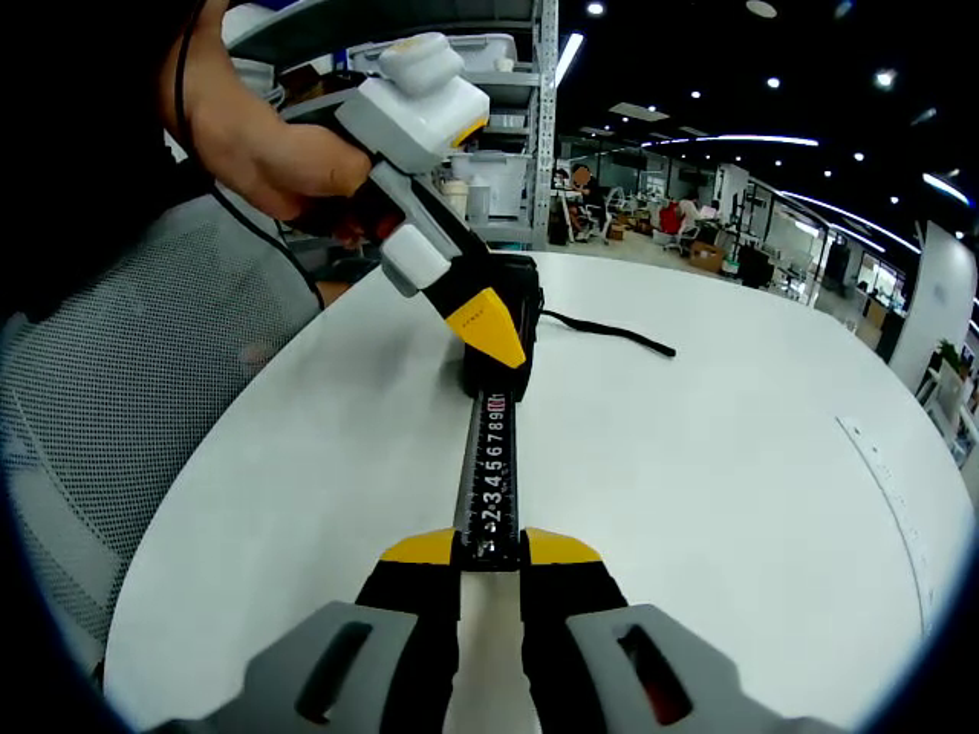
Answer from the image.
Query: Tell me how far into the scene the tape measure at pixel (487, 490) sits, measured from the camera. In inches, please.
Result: 5.5 inches
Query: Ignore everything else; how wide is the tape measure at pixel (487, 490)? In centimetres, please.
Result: 2.5 centimetres
